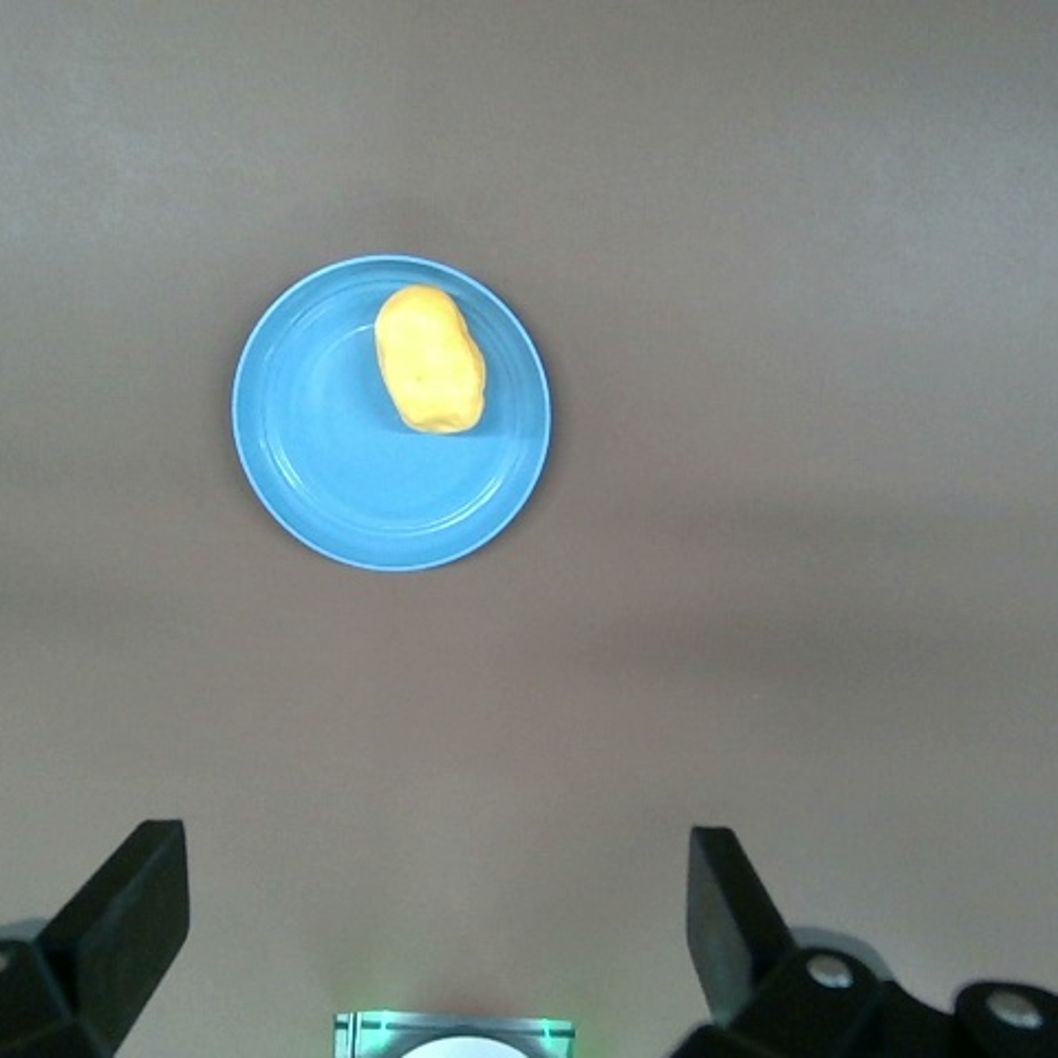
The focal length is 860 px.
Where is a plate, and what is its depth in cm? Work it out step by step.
Pixel: (380, 494)
Endpoints: (234, 413), (549, 413)
Size in the image = 549 − 234 = 315 px
True size ≈ 19.9 cm
Distance = focal length × true size / size in the image = 860 × 19.9 / 315 = 54.3 cm
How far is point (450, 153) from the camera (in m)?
0.518
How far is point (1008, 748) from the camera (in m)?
0.633
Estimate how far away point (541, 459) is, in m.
0.551
